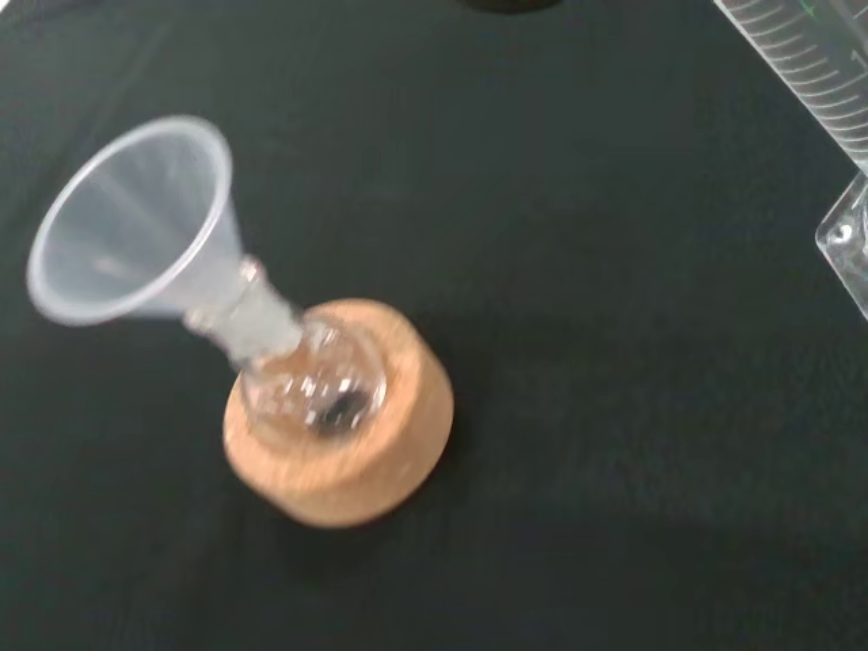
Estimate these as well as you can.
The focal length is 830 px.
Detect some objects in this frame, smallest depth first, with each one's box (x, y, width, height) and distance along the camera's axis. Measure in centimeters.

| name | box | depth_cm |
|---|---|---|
| clear plastic funnel | [27, 117, 216, 209] | 23.1 |
| clear plastic part | [27, 117, 358, 318] | 23.1 |
| round wooden base | [224, 300, 229, 228] | 26.7 |

